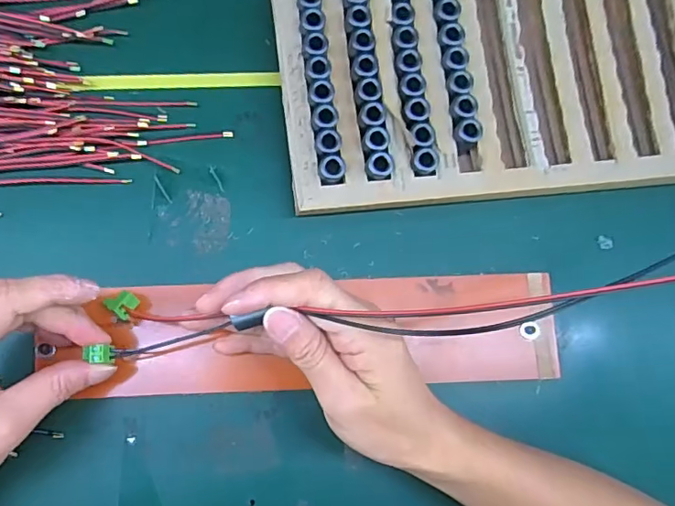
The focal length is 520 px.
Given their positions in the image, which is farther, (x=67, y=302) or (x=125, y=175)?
(x=125, y=175)

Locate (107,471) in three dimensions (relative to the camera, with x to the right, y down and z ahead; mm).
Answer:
(-150, 143, 315)

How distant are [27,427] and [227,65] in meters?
0.276

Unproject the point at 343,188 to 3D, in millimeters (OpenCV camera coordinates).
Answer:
(2, -42, 358)

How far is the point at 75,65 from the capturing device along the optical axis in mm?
361

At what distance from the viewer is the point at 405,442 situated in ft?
0.919

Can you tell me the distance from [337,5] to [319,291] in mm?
223

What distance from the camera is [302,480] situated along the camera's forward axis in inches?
13.25

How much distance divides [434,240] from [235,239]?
140 millimetres

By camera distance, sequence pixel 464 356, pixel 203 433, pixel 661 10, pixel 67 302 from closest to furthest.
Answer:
pixel 67 302 < pixel 203 433 < pixel 464 356 < pixel 661 10

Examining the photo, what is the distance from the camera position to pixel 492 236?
15.16 inches

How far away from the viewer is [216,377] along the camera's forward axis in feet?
1.103

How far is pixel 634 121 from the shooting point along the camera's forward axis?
0.405 metres

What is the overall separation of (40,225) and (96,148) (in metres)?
0.066

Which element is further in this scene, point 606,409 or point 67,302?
point 606,409

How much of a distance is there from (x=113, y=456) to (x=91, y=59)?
0.277 metres

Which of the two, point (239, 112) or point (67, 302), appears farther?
point (239, 112)

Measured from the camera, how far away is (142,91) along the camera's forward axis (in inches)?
14.59

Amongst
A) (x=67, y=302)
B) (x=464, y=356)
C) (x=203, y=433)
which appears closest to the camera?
(x=67, y=302)

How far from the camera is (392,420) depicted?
0.897 feet

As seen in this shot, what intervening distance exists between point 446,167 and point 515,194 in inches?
2.07

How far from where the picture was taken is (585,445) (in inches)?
15.16

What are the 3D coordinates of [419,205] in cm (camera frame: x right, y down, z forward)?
(5.3, -3.1, 37.0)
